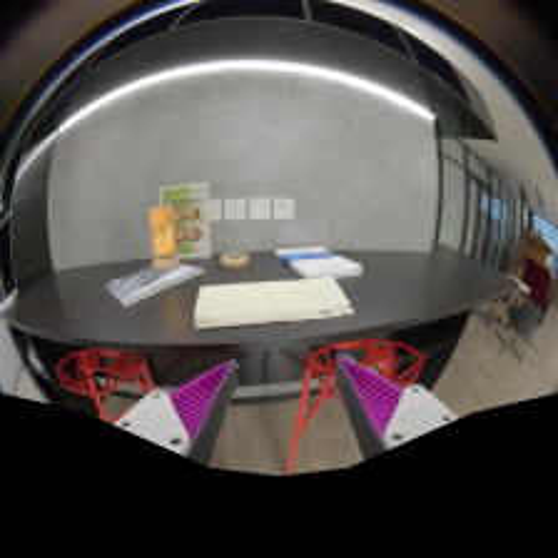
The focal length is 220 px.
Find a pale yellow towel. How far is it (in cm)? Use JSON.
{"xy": [235, 305], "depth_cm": 48.3}
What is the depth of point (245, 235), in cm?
91.1
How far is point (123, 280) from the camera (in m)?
0.611
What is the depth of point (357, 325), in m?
0.441
